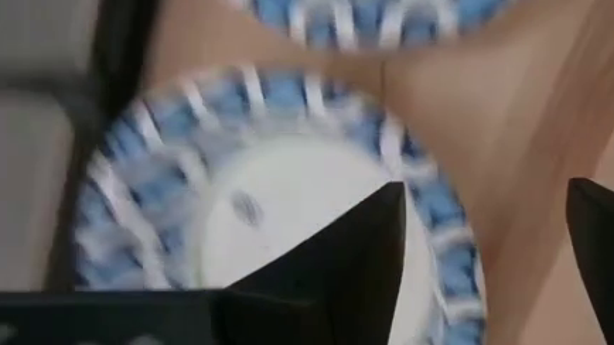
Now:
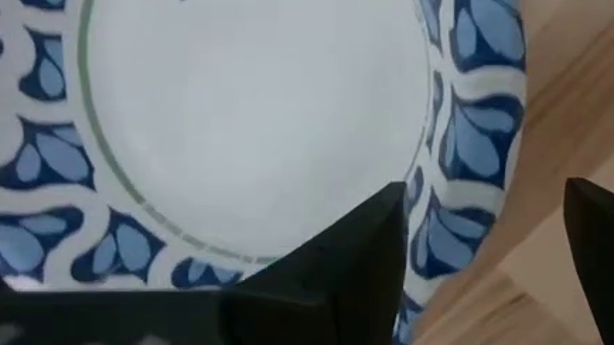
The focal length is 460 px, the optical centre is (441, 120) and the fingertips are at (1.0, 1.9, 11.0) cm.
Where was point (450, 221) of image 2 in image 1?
[455, 328]
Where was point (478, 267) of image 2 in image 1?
out of view
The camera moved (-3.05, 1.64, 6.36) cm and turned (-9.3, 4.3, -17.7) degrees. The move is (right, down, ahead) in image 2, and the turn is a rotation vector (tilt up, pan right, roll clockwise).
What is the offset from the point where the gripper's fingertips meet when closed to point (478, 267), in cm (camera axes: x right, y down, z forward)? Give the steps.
In image 1: out of view, so can't triangulate
Depth by eye ≈ 16.0 cm
Right of the camera = (x - centre x) * depth / focal length = (478 - 441) * 16.0 / 460 = 1.3 cm
Down from the camera = (y - centre y) * depth / focal length = (267 - 120) * 16.0 / 460 = 5.1 cm
From the fingertips = (right, down, depth) - fingertips = (1.3, 5.1, 16.0) - (1.0, 1.9, 11.0) = (0.3, 3.2, 5.0) cm
Between the fingers? no
